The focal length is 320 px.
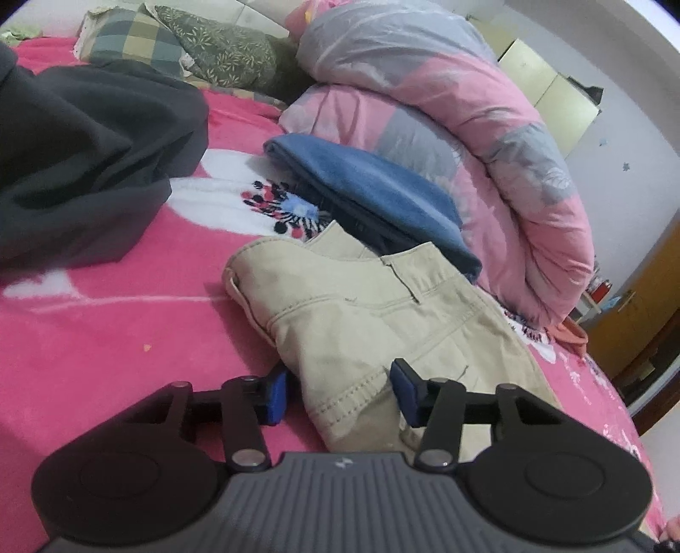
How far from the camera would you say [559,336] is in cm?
64.9

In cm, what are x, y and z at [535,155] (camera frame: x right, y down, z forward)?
(31.5, -21.7, 41.4)

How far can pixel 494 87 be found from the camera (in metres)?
0.42

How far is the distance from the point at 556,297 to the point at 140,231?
617mm

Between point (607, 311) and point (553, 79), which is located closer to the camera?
point (553, 79)

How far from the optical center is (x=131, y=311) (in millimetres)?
121

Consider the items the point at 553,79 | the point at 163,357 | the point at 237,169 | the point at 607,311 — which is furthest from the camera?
the point at 607,311

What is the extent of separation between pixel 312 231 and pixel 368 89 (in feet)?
1.26

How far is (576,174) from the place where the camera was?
5.842 feet

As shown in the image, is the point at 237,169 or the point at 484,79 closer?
the point at 237,169

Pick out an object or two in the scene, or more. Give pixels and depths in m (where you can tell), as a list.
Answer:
- pink bed (106,332): 0.105 m
- folded blue jeans (374,192): 0.321 m
- khaki trousers (361,315)

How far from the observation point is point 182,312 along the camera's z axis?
141 millimetres

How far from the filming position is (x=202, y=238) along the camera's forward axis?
19.2cm

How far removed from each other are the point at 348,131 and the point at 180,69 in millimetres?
319

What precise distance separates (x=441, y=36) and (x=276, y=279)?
2.060 feet

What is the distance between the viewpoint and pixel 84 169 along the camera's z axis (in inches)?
3.88

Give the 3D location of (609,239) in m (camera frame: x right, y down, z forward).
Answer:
(2.060, -0.382, 1.773)

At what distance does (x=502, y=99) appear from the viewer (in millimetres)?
418
